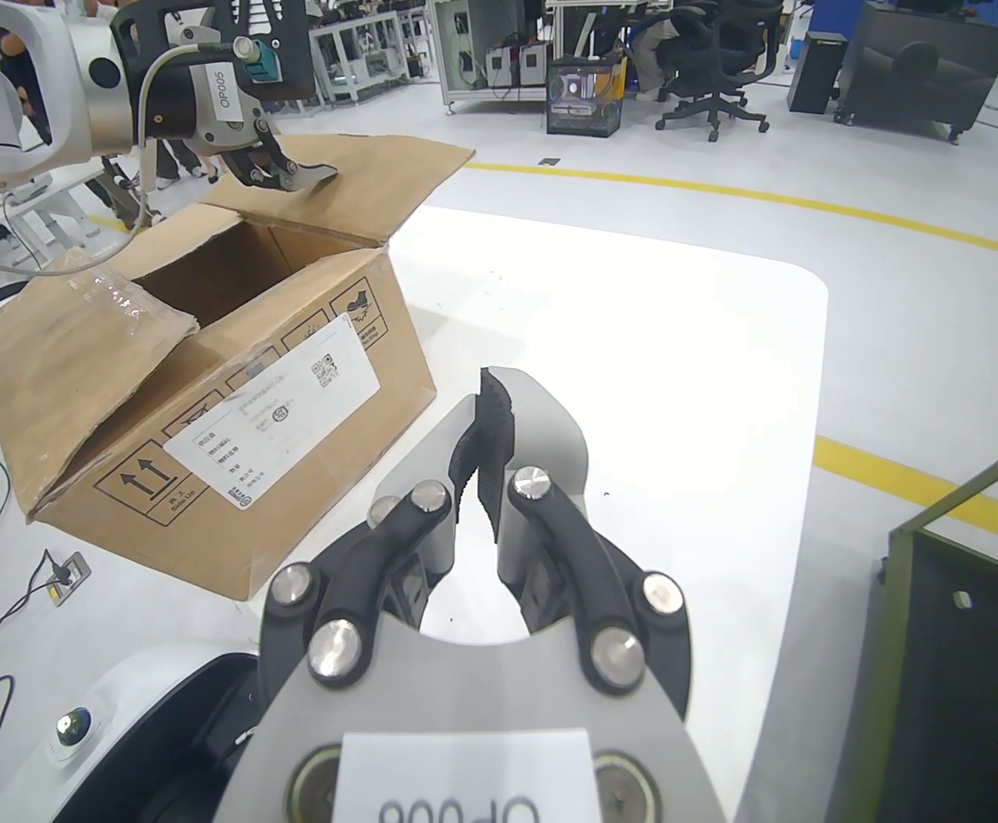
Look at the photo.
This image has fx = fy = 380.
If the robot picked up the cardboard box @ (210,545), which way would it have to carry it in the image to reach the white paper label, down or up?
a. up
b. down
a
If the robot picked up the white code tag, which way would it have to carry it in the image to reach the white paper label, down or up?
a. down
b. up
a
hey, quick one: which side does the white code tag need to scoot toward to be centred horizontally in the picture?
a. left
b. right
b
